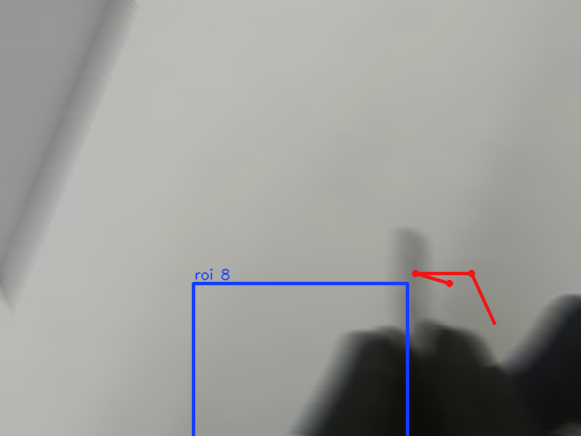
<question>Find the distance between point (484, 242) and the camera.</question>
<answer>413 mm</answer>
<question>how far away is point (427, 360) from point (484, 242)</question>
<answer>313 mm</answer>
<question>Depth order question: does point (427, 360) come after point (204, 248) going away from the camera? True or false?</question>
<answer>false</answer>
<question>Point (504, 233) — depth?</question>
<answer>406 mm</answer>
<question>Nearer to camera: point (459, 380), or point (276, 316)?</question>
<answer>point (459, 380)</answer>
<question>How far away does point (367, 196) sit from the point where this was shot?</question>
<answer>488 mm</answer>
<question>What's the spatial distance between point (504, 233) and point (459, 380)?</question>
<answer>312 mm</answer>
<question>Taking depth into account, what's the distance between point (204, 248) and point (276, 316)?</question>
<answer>96 mm</answer>
